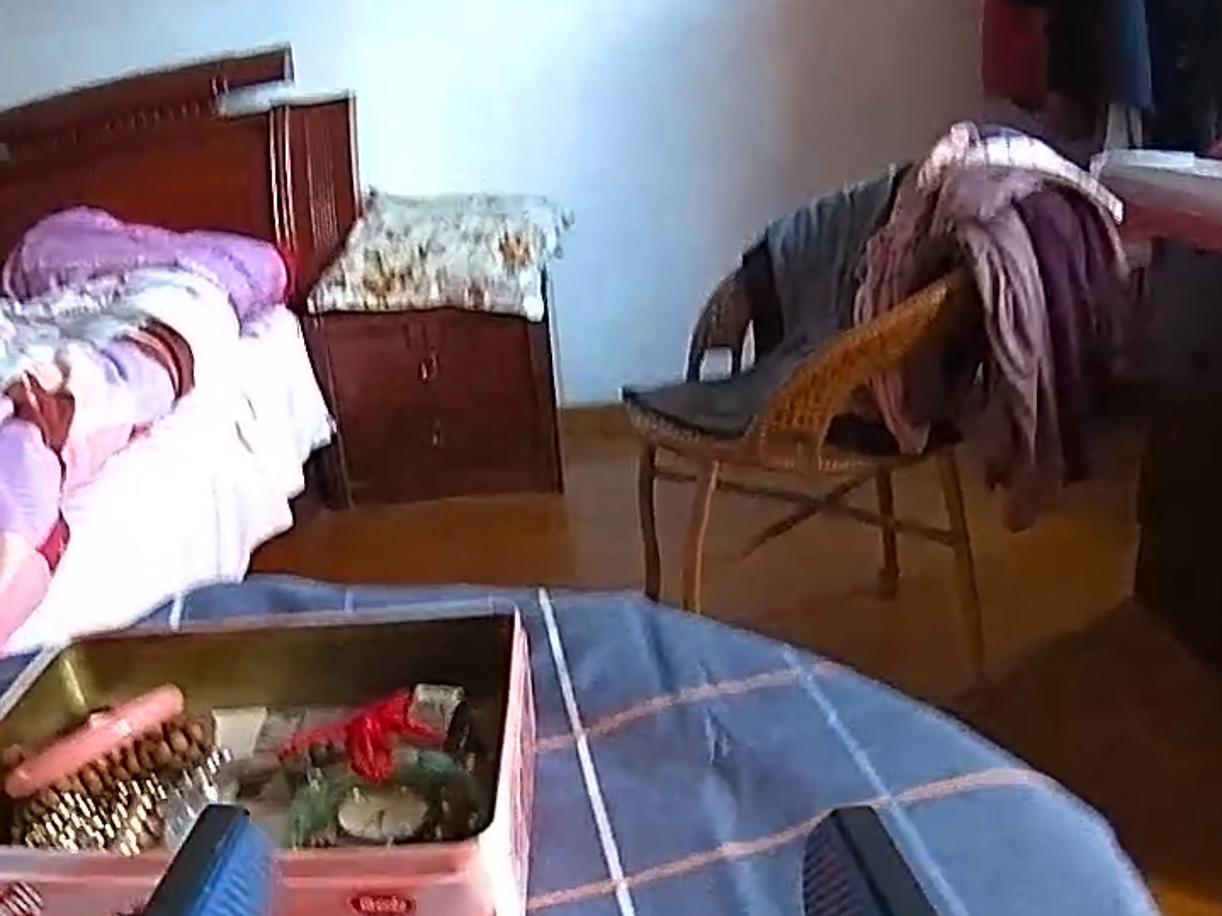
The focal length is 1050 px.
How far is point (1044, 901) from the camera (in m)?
0.259
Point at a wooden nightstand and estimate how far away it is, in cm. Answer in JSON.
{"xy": [441, 398], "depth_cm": 216.9}
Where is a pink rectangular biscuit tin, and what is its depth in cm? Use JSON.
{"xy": [356, 911], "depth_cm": 27.0}
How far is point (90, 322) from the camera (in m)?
1.601
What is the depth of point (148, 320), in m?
1.592
